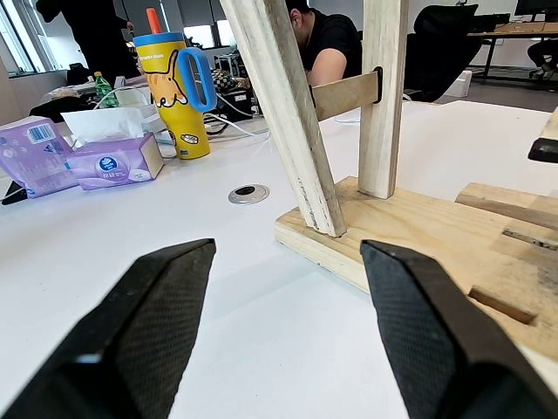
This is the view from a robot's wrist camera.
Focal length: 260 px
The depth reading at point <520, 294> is 0.151m.
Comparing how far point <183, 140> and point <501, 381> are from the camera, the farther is point <183, 140>.
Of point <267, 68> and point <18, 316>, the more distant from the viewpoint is point <18, 316>.
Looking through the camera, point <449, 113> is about 0.588m away.
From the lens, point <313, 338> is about 0.184m away.
